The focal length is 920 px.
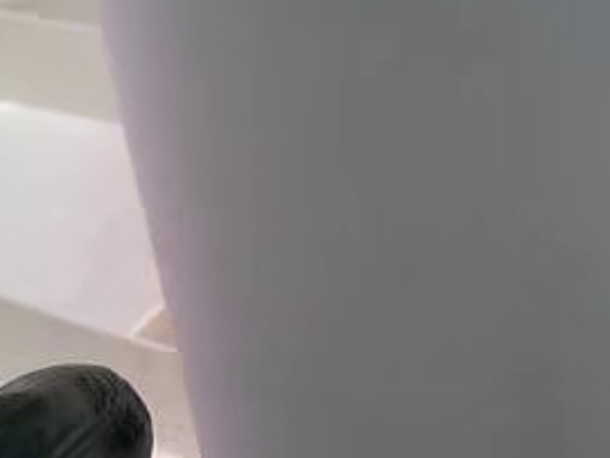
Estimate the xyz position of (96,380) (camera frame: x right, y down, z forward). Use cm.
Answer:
(-2.2, 1.6, 9.4)

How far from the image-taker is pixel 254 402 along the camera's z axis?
0.06 metres

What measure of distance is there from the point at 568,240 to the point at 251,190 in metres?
0.02

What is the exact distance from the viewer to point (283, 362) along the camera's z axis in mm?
60

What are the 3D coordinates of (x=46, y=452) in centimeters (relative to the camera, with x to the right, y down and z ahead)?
(-2.1, 1.8, 7.4)

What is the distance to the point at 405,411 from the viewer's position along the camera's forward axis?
60 millimetres

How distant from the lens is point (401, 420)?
0.200 feet

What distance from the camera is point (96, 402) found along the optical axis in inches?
3.45

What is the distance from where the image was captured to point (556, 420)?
64 mm

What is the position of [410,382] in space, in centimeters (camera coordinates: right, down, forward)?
(0.7, 1.0, 5.9)

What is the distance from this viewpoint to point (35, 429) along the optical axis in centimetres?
7.5

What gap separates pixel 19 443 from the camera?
2.85 inches

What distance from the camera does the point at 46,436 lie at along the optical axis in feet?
0.25
